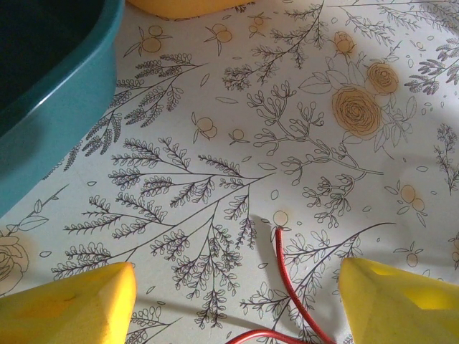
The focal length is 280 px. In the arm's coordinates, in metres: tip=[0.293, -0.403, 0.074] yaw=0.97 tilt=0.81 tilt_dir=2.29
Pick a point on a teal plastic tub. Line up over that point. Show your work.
Teal plastic tub: pixel (39, 39)
Going straight down, the gripper lands at: (211, 272)
Error right in the picture ≈ -0.097 m
Error up in the picture ≈ 0.118 m
Picture right, in the arm's axes = (cos(yaw), sin(yaw)) = (cos(0.97), sin(0.97)) = (0.565, 0.825)
Picture up, in the arm's axes = (-sin(yaw), cos(yaw)) = (-0.825, 0.565)
Move = error right × picture right + error up × picture up = -0.097 × (0.565, 0.825) + 0.118 × (-0.825, 0.565) = (-0.152, -0.013) m
Goal = tip + move = (0.293, -0.403) + (-0.152, -0.013) = (0.141, -0.416) m
Distance to move = √((-0.152)² + (-0.013)²) = 0.153 m
Lined up before moving (within 0.02 m)? 0.153 ≥ 0.02, so no
